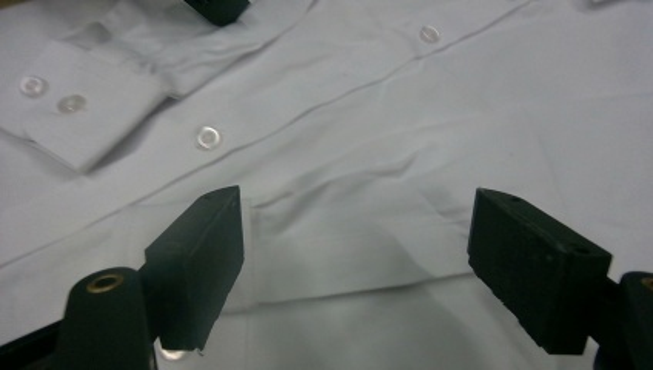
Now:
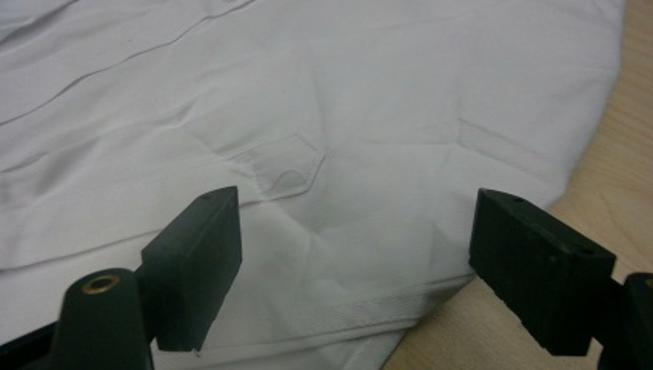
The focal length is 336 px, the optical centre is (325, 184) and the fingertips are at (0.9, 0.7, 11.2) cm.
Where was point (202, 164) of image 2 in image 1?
[428, 224]
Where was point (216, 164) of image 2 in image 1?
[443, 226]
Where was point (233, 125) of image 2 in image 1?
[457, 186]
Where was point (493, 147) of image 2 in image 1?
out of view
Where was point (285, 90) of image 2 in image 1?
[508, 154]
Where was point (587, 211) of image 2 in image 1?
out of view
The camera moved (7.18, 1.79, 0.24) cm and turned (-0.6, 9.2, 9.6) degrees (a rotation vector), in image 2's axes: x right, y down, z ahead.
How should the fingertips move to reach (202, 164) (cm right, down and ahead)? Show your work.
Same point in image 1: (428, 224)
Lens distortion: small
Corrected for the turn = (428, 224) rotated by (0.6, -9.2, -9.6) degrees = (376, 206)
Disparity in x = 376 − 202 = 174 px
Pixels from centre = 376 − 325 = 51 px
Depth = (focal length × move right − pixels from centre × move ahead) ÷ disparity = (336 × 7.18 − 51 × 0.24) ÷ 174 = (2412.48 − 12.24) ÷ 174 = 2400.24 ÷ 174 = 13.8 cm
Right of the camera = (x − centre x) × depth ÷ focal length = (202 − 325) × 13.8 ÷ 336 = -5.1 cm
Down from the camera = (y − centre y) × depth ÷ focal length = (164 − 184) × 13.8 ÷ 336 = -0.8 cm
Offset = (right, down, depth) − fingertips = (-5.1, -0.8, 13.8) − (0.9, 0.7, 11.2) = (-6.0, -1.5, 2.6) cm
Would the fingertips close on that exact spot? no
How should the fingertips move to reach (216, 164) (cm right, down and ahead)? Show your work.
Same point in image 1: (443, 226)
Lens distortion: small
Corrected for the turn = (443, 226) rotated by (0.6, -9.2, -9.6) degrees = (390, 206)
Disparity in x = 390 − 216 = 174 px
Pixels from centre = 390 − 325 = 65 px
Depth = (focal length × move right − pixels from centre × move ahead) ÷ disparity = (336 × 7.18 − 65 × 0.24) ÷ 174 = (2412.48 − 15.6) ÷ 174 = 2396.88 ÷ 174 = 13.8 cm
Right of the camera = (x − centre x) × depth ÷ focal length = (216 − 325) × 13.8 ÷ 336 = -4.5 cm
Down from the camera = (y − centre y) × depth ÷ focal length = (164 − 184) × 13.8 ÷ 336 = -0.8 cm
Offset = (right, down, depth) − fingertips = (-4.5, -0.8, 13.8) − (0.9, 0.7, 11.2) = (-5.4, -1.5, 2.6) cm
Would the fingertips close on that exact spot? no
